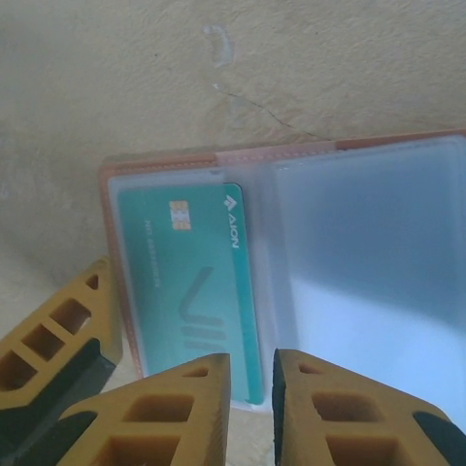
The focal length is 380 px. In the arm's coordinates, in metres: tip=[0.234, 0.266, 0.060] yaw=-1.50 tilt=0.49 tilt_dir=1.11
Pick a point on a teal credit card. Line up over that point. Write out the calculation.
Teal credit card: pixel (191, 291)
Going straight down, the gripper lands at: (306, 305)
Offset right in the image ~ -0.046 m
Offset up in the image ~ -0.003 m
Image right, in the arm's axes = (cos(yaw), sin(yaw)) = (cos(-1.50), sin(-1.50)) = (0.071, -0.997)
Image up, in the arm's axes = (-sin(yaw), cos(yaw)) = (0.997, 0.071)
Move = offset right * image right + offset up * image up = -0.046 * (0.071, -0.997) + (-0.003) * (0.997, 0.071) = (-0.006, 0.046) m
Target = tip + move = (0.234, 0.266) + (-0.006, 0.046) = (0.228, 0.312) m
Length of the move = sqrt((-0.006)**2 + 0.046**2) = 0.046 m
Lined up already (within 0.02 m)? 0.046 >= 0.02, so no
